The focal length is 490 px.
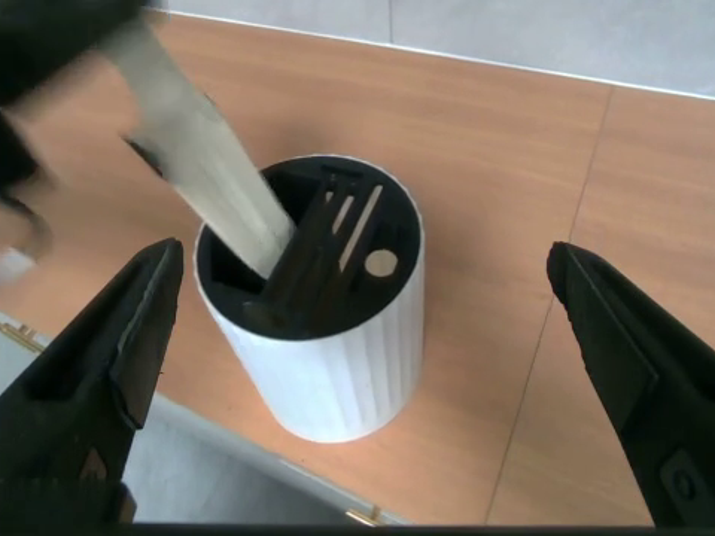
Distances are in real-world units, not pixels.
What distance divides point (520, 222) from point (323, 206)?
0.29m

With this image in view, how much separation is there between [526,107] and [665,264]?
0.26 m

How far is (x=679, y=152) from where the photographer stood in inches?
22.29

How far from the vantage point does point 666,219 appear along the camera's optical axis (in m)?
0.52

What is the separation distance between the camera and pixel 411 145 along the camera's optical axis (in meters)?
0.62

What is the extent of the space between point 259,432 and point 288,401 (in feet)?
0.37

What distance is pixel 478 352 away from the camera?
0.46 metres

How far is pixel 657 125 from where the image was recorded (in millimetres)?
592

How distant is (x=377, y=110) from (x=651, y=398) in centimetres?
61.5

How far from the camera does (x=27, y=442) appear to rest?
66mm

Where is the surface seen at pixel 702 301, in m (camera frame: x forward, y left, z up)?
(0.468, -0.323, -0.031)

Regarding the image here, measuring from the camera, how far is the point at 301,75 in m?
0.72

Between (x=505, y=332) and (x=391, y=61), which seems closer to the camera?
(x=505, y=332)

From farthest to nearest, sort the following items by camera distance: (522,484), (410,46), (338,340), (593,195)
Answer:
(410,46) → (593,195) → (522,484) → (338,340)

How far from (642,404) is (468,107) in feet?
1.98

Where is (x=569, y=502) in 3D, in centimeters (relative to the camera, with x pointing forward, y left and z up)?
(39.1, -16.8, -18.6)

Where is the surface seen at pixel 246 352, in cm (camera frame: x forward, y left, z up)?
(29.6, 6.9, -5.2)

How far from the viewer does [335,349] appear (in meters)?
0.28

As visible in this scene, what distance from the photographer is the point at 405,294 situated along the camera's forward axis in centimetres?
28.7

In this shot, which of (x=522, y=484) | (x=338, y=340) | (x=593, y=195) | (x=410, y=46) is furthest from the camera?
(x=410, y=46)

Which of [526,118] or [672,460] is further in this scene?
[526,118]

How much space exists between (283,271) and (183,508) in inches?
45.27

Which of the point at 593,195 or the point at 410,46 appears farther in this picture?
the point at 410,46
